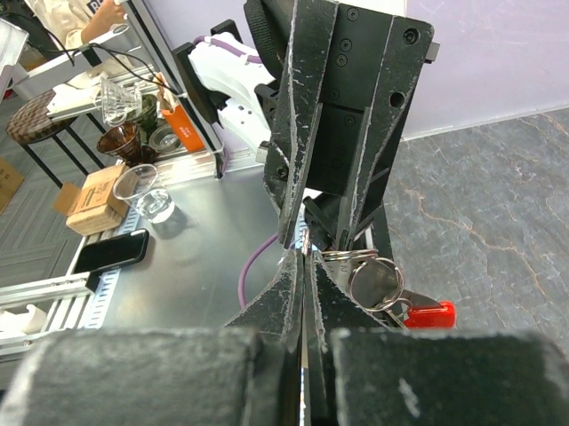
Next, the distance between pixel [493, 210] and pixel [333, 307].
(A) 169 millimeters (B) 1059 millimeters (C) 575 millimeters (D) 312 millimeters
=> (C)
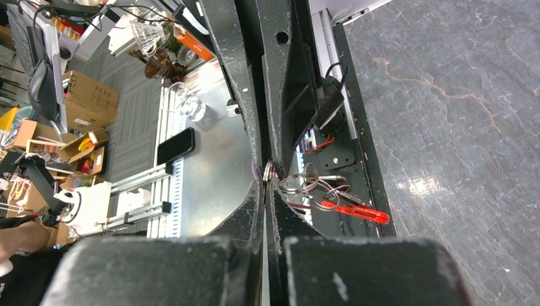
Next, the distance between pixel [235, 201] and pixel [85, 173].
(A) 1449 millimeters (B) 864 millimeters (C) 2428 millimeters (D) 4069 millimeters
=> (C)
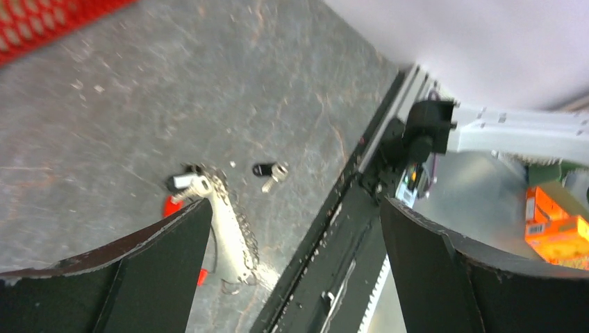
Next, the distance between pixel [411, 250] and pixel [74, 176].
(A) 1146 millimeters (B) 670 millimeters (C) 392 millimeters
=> (C)
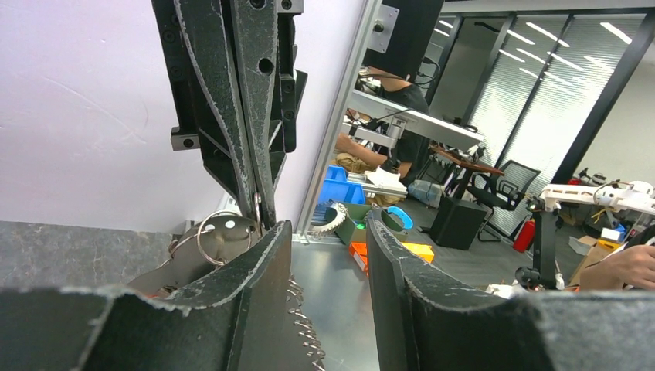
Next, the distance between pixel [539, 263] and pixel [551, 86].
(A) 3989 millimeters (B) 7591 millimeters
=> (A)
